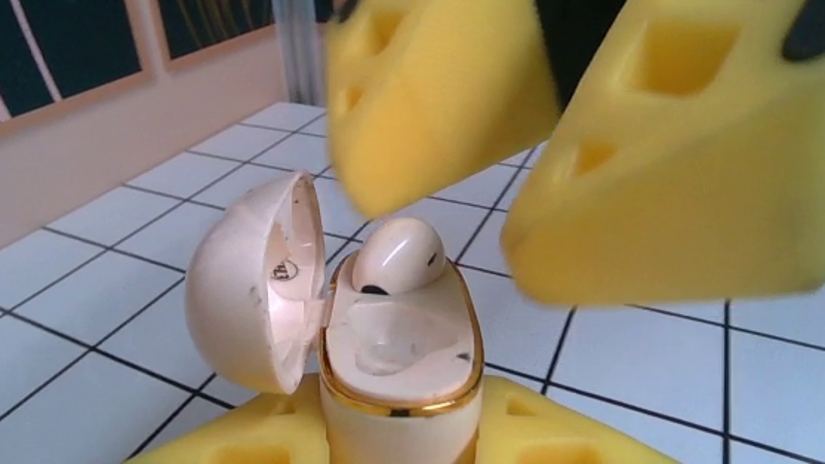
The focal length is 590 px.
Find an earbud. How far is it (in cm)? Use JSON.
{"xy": [402, 257], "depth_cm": 9.4}
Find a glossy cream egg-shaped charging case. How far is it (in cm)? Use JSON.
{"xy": [402, 356], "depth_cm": 7.8}
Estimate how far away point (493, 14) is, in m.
0.11
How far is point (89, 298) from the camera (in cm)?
47.2
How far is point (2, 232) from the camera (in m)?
0.55
